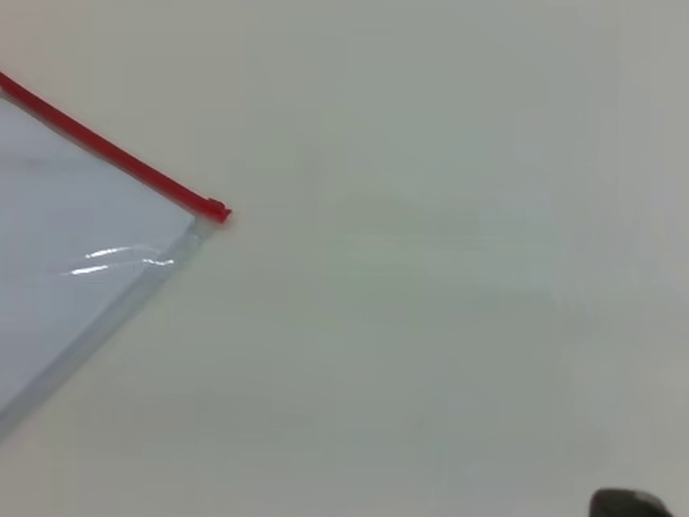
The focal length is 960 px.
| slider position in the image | <213, 211> |
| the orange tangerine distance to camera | Not found |
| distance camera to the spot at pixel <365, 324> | 54 centimetres |
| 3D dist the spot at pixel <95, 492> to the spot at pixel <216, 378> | 8 centimetres |
